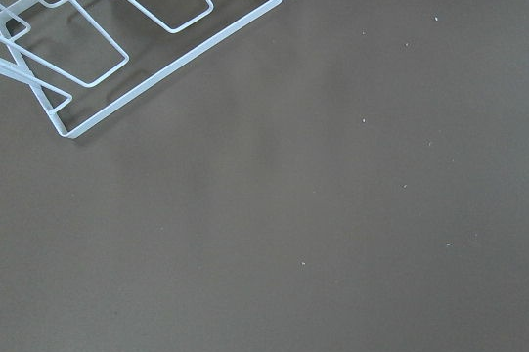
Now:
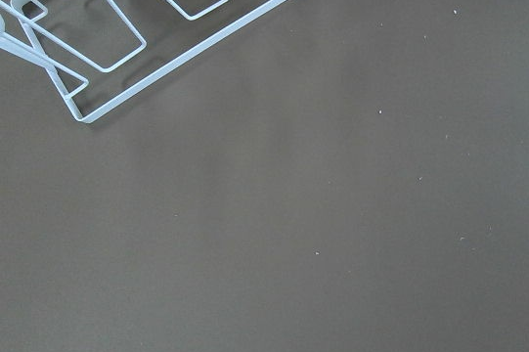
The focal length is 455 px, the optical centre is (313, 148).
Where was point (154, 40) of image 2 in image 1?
[136, 54]
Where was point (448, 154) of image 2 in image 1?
[432, 162]
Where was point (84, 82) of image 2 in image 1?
[68, 98]
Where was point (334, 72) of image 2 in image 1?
[317, 82]
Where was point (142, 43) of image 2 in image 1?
[125, 57]
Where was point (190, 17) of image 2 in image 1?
[172, 30]
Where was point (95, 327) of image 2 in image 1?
[84, 342]
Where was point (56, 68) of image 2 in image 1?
[39, 85]
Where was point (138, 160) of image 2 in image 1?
[123, 174]
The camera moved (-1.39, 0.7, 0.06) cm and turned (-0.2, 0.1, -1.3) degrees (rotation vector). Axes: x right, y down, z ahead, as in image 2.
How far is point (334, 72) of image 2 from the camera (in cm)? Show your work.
In image 1: (317, 82)
Lens distortion: small
Corrected for the turn = (317, 82) rotated by (0.2, -0.1, 1.3) degrees = (318, 80)
Disparity in x = 318 - 334 = -16 px
Pixels from centre = 318 - 313 = 5 px
Depth = (focal length × move right - pixels from centre × move ahead) / disparity = (455 × (-1.39) - 5 × 0.06) / (-16) = (-632.45 - 0.3) / (-16) = -632.75 / (-16) = 39.5 cm
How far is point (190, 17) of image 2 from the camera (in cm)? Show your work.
In image 1: (172, 30)
Lens distortion: small
Corrected for the turn = (172, 30) rotated by (0.2, -0.1, 1.3) degrees = (174, 25)
Disparity in x = 174 - 190 = -16 px
Pixels from centre = 174 - 313 = -139 px
Depth = (focal length × move right - pixels from centre × move ahead) / disparity = (455 × (-1.39) - (-139) × 0.06) / (-16) = (-632.45 - (-8.34)) / (-16) = -624.11 / (-16) = 39.0 cm
